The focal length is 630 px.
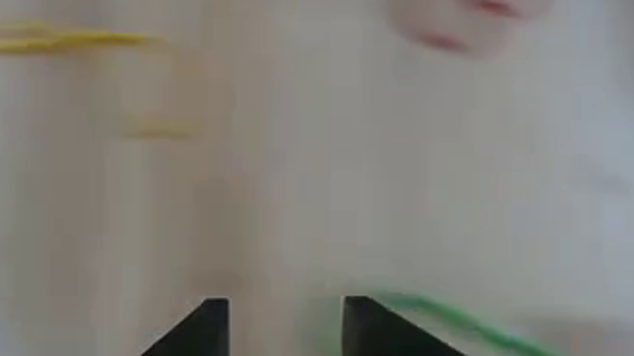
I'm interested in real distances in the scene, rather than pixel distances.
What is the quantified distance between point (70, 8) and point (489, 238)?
6.21 inches

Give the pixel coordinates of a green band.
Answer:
(462,333)

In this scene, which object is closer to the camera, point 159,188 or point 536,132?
point 159,188

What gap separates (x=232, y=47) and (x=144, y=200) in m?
0.061

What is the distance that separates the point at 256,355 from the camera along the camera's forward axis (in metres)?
0.183

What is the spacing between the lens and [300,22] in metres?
0.221

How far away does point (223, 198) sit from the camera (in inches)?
7.66

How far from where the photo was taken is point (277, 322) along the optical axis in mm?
187

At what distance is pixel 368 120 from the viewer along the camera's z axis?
0.217m

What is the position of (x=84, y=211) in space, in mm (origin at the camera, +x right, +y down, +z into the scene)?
(-70, 10, 181)

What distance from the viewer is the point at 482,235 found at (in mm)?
215

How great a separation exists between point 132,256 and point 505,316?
12.0 cm

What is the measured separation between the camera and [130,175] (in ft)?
0.619

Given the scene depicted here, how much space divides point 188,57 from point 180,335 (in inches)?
5.39

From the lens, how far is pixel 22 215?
0.176 m

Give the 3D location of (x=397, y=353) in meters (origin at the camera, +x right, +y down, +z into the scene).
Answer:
(0.010, 0.023, 0.083)

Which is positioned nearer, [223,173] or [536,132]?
[223,173]

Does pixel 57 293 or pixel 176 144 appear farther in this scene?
pixel 176 144
